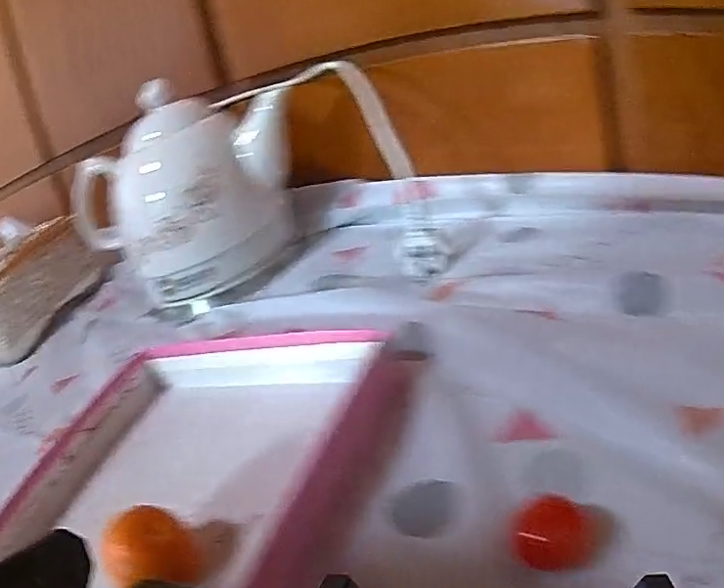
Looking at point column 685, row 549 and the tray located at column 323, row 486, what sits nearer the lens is point column 685, row 549.
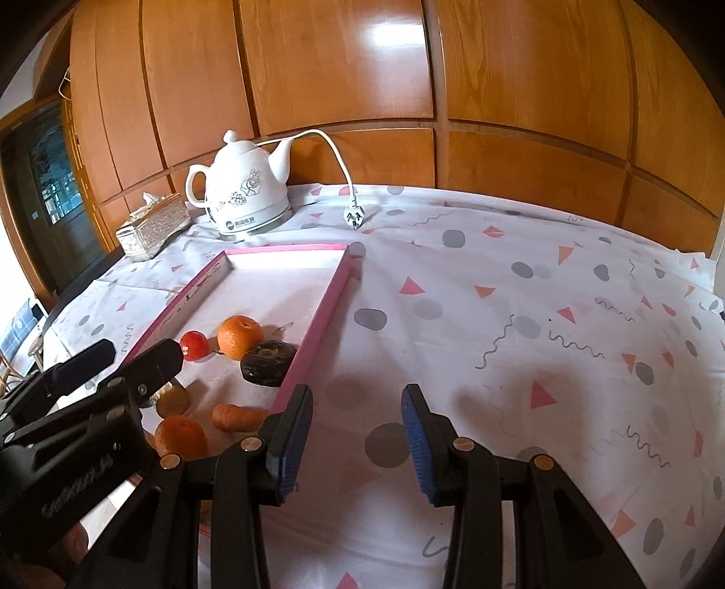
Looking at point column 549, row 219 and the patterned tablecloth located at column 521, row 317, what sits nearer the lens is the patterned tablecloth located at column 521, row 317.
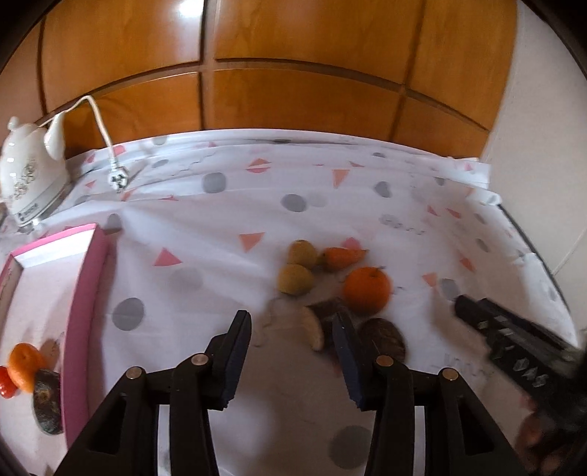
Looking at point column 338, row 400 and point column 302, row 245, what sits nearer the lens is point column 338, row 400.
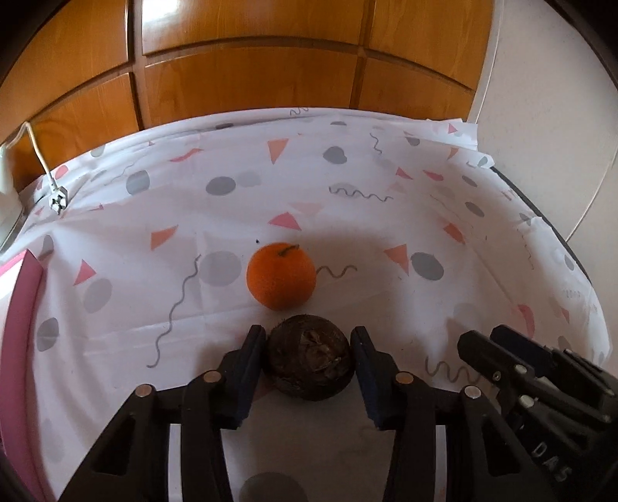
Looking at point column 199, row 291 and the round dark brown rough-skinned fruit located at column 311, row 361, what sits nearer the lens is the round dark brown rough-skinned fruit located at column 311, row 361.
